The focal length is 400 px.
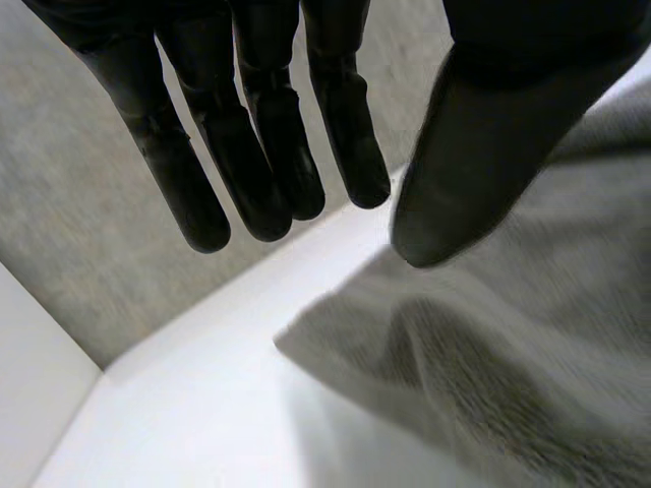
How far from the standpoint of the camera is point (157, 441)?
13.24 inches

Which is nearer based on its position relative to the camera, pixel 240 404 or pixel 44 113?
pixel 240 404

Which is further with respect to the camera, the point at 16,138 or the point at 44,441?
the point at 16,138

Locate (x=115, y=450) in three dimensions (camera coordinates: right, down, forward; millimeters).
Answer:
(-195, 189, 366)

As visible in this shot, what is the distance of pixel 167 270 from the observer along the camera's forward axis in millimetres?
645

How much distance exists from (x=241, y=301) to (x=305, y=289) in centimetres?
13.3

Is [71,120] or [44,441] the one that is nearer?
[44,441]

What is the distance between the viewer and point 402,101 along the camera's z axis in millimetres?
677

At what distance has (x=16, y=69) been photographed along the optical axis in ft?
1.79

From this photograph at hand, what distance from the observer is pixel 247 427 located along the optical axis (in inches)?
11.07

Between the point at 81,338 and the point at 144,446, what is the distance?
37.5cm

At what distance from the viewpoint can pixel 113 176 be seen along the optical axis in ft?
1.97

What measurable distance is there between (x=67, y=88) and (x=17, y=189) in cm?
16.3

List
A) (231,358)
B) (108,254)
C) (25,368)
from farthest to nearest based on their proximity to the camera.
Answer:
1. (108,254)
2. (25,368)
3. (231,358)

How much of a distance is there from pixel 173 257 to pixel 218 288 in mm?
87

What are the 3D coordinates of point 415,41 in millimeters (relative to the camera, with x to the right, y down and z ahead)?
(148, -345, 662)

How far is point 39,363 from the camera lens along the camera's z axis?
20.71 inches

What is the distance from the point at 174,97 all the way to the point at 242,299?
1.058 ft

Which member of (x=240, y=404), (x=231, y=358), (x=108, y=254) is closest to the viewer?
(x=240, y=404)

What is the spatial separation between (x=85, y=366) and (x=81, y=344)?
44 mm

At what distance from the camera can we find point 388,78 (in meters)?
0.66

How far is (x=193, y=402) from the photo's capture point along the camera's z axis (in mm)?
364

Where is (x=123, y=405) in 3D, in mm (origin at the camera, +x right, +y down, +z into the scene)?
(-234, 182, 456)
